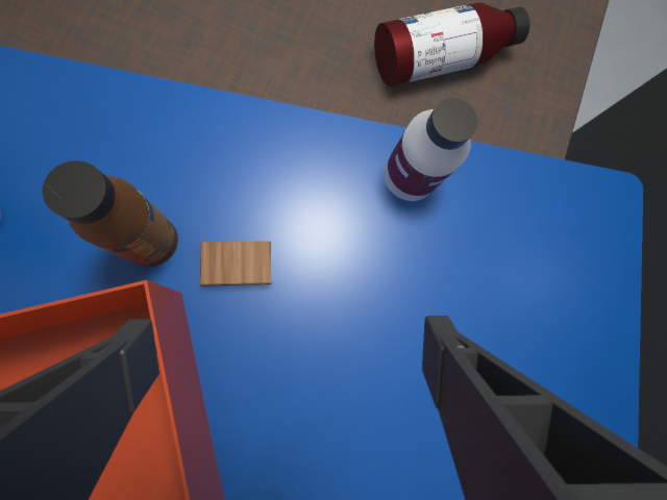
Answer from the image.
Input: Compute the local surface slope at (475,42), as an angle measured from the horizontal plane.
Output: 42 degrees
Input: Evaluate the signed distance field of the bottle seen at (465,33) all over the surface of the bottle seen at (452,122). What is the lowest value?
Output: 51 mm
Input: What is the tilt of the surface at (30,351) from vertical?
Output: 90 degrees
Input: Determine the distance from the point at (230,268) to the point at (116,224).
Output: 108 mm
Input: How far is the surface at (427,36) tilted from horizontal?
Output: 15 degrees
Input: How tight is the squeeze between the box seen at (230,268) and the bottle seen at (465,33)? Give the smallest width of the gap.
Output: 168 mm
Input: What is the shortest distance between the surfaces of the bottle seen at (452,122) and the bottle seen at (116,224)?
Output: 176 mm
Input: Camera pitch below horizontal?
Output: 78 degrees
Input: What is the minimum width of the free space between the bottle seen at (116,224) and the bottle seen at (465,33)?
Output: 215 mm
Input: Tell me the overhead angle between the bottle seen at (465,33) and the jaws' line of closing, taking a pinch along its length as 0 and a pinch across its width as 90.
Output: 17 degrees
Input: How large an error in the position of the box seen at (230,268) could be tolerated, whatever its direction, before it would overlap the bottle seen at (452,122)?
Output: 110 mm
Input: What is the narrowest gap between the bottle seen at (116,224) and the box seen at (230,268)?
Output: 19 mm
